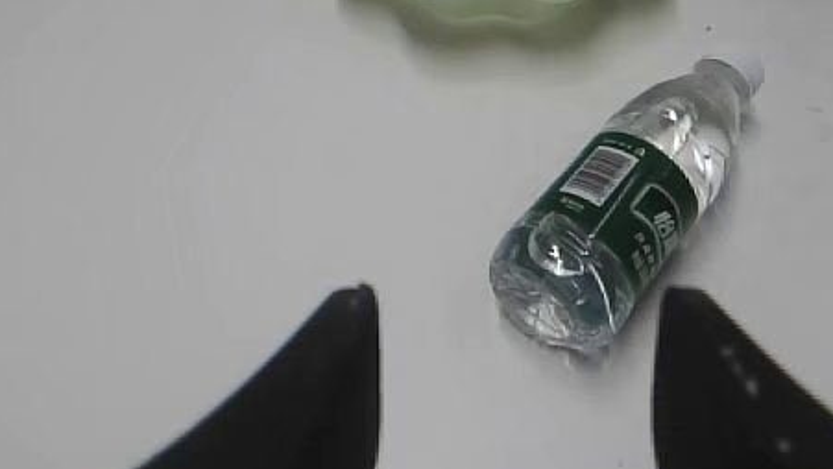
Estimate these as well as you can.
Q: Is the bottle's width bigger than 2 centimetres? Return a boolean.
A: True
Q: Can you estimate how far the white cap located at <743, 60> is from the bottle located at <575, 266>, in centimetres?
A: 16.0
